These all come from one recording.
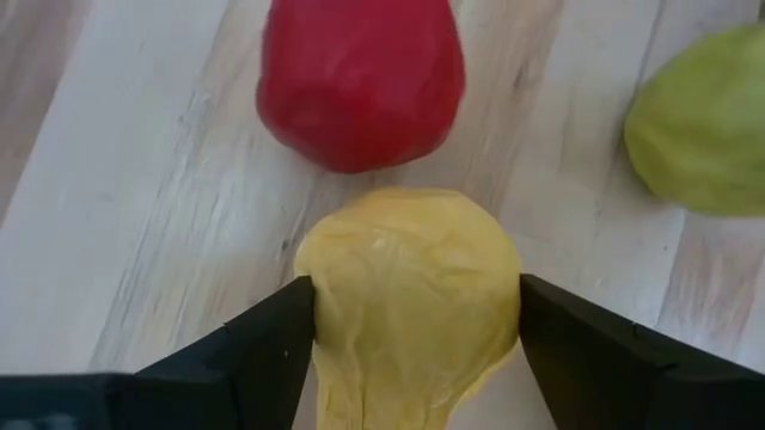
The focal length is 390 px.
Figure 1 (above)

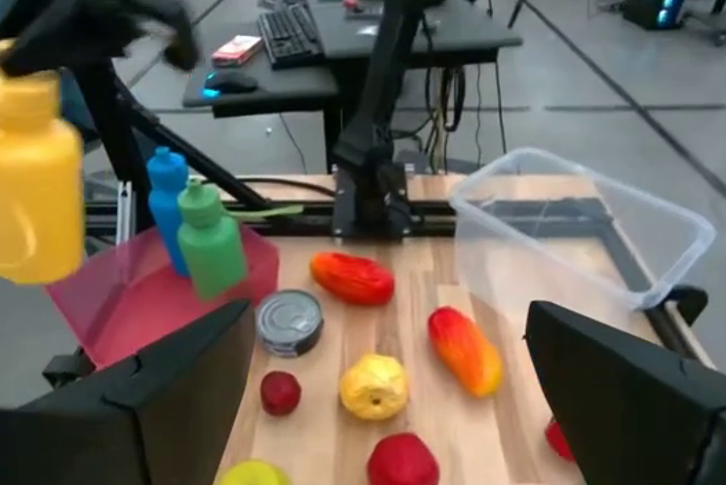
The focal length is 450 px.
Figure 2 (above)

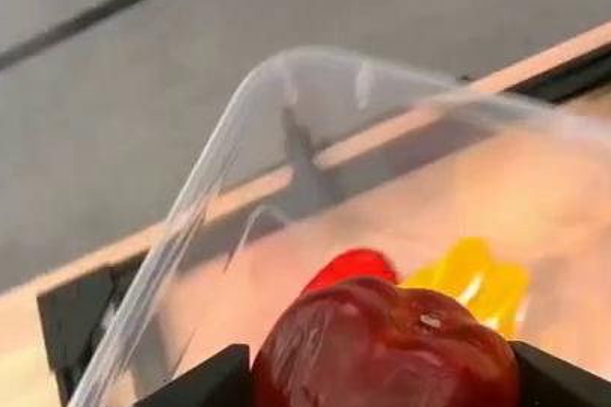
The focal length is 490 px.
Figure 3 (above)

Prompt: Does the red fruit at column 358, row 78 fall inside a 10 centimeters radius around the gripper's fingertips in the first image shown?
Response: yep

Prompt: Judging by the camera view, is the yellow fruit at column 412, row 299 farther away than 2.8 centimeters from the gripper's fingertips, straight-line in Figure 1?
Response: nope

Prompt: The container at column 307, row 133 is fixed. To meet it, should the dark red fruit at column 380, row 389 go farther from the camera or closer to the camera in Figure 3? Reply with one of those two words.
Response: farther

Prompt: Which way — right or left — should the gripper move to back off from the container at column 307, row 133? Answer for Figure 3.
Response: right

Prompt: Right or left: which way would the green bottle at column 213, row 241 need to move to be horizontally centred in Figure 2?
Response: right

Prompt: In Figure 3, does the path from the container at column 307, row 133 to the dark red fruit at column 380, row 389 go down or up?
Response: down

